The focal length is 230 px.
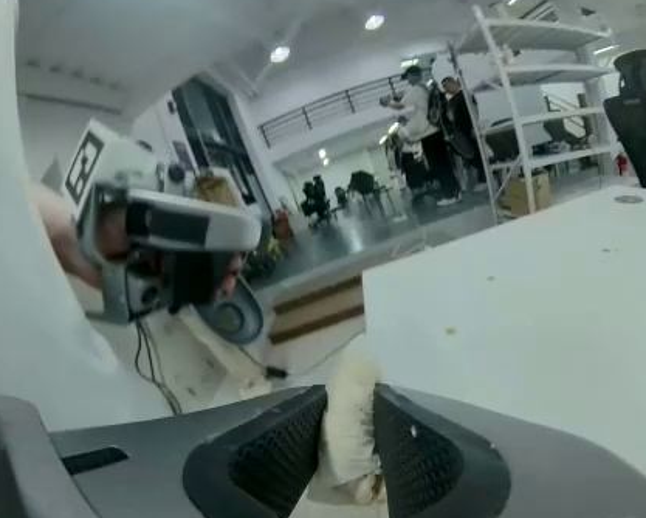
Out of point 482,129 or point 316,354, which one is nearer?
point 316,354

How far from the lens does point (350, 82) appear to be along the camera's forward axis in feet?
19.233

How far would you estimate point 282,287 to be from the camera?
2581 millimetres

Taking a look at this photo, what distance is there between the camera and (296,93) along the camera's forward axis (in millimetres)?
5986

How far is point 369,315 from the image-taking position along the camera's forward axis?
275mm

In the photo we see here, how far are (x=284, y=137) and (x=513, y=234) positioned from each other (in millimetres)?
7091

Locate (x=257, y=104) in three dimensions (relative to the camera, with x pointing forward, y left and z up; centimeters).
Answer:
(604.7, 192.1, 439.2)

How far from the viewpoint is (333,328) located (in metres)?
1.811

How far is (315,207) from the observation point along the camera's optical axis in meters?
6.091

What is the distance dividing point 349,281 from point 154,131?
3152 mm

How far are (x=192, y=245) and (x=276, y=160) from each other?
7.083 metres

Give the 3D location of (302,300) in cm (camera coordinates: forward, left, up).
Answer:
(216.2, 19.0, -38.1)

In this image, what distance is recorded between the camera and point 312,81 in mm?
5852

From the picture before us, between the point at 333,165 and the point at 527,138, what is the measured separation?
4645 mm

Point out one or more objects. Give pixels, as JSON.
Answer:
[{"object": "crumpled white tissue", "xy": [352, 424]}, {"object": "table", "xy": [617, 300]}]

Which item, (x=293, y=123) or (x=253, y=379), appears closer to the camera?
(x=253, y=379)

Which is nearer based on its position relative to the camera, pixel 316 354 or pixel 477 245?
pixel 477 245

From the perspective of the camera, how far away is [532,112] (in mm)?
3062
